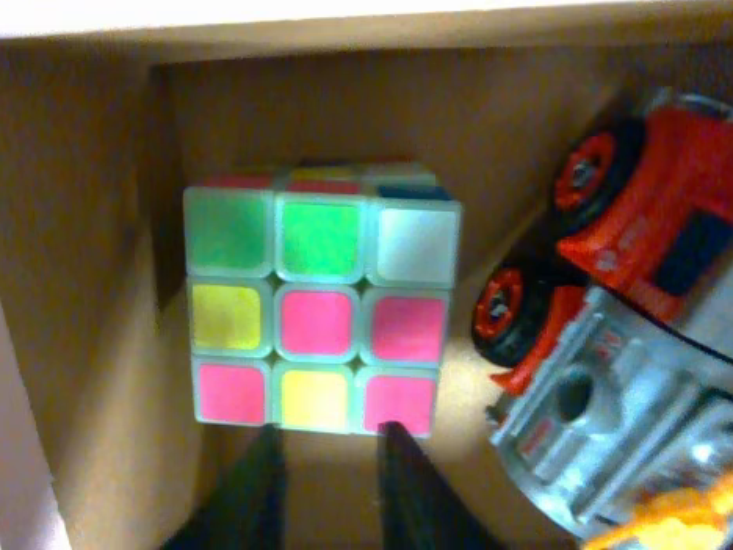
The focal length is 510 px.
Viewing this photo upside down, on which side of the cube at pixel (229,301) does the red toy truck appear: right or left? Format: JSON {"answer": "left"}
If someone looked at this image through the back of the sheet, on which side of the cube at pixel (229,301) would they see the red toy truck, right or left? Format: JSON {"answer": "left"}
